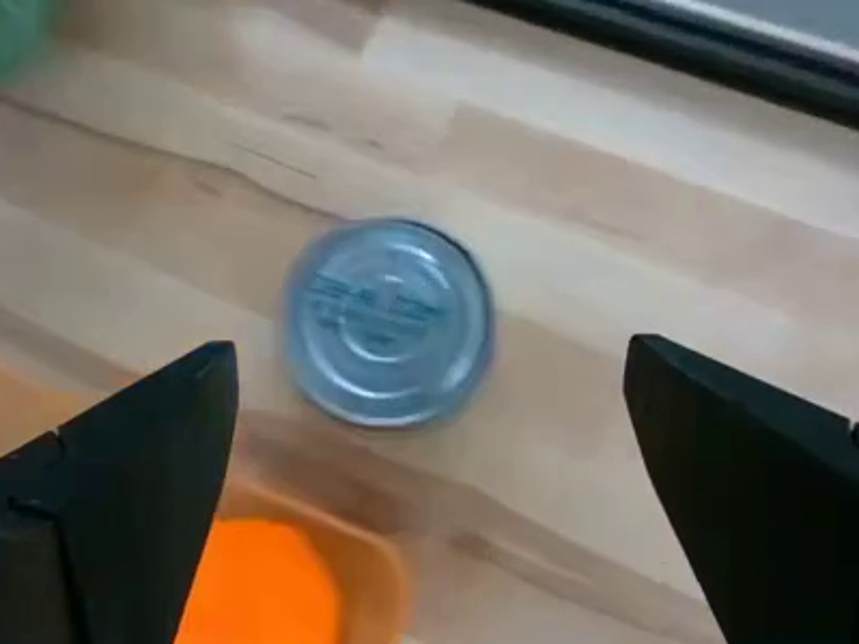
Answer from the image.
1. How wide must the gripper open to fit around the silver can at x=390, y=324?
Around 80 mm across.
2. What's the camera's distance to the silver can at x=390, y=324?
267 mm.
